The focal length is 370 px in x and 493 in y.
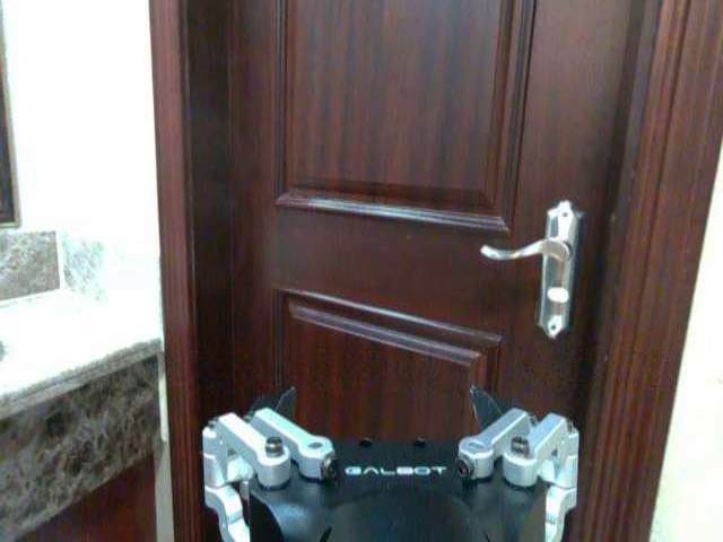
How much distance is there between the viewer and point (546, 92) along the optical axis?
52.2 centimetres

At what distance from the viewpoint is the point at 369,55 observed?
62.8 centimetres

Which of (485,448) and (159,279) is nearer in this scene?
(485,448)

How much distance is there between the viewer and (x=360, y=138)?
0.652m

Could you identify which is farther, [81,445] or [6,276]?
[6,276]

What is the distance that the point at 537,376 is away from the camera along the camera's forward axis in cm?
57.1

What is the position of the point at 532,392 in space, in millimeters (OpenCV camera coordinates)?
(261, 138, 576)

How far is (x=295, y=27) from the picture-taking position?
2.231ft

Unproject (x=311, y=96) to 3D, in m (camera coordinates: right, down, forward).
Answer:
(-0.102, -0.249, 0.683)

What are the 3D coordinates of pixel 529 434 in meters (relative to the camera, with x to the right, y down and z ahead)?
(0.068, 0.050, 0.152)

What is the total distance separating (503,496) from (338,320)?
0.597m

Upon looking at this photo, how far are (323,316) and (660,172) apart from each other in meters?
0.541

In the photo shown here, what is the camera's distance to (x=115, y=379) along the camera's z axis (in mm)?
696

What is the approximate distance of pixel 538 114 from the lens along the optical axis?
52.9 centimetres

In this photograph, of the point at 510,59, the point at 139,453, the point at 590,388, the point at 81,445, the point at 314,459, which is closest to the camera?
the point at 314,459

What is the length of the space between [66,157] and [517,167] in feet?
3.225

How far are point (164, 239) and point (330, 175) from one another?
342mm

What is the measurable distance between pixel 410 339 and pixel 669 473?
36.8cm

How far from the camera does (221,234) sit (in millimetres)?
770

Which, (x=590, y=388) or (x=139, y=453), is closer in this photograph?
(x=590, y=388)

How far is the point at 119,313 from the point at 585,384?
2.911 feet

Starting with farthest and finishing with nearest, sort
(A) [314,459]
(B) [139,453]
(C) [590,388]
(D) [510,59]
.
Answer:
(B) [139,453] > (D) [510,59] > (C) [590,388] > (A) [314,459]

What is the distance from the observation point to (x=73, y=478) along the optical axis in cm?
66.2
